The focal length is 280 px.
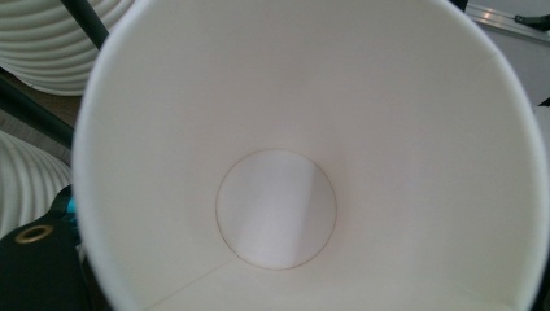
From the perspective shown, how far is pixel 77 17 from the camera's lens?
0.287ft

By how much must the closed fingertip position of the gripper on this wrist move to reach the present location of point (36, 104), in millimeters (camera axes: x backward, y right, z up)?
(35, -77, 22)

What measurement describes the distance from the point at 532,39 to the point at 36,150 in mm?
1280

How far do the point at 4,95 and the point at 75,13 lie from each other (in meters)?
0.034

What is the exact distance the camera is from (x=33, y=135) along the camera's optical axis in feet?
0.401

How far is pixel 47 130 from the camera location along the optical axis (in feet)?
0.276

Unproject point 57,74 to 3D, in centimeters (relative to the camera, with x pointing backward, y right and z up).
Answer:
(-11.3, -8.8, 3.3)

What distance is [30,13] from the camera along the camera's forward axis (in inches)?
3.45

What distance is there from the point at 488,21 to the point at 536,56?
182 mm

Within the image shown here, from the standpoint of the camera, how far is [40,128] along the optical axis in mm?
83

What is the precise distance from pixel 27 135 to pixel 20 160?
0.050 metres

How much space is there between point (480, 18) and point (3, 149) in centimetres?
122.5

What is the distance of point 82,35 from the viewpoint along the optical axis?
0.102m

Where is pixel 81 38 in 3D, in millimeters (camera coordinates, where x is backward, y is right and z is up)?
(-102, -71, 43)

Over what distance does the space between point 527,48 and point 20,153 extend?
4.078ft

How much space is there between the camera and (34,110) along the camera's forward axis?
0.078m

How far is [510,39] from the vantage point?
901 millimetres

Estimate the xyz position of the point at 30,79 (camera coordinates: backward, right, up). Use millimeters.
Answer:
(-119, -105, 33)

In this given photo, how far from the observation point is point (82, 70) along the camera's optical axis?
0.376 feet
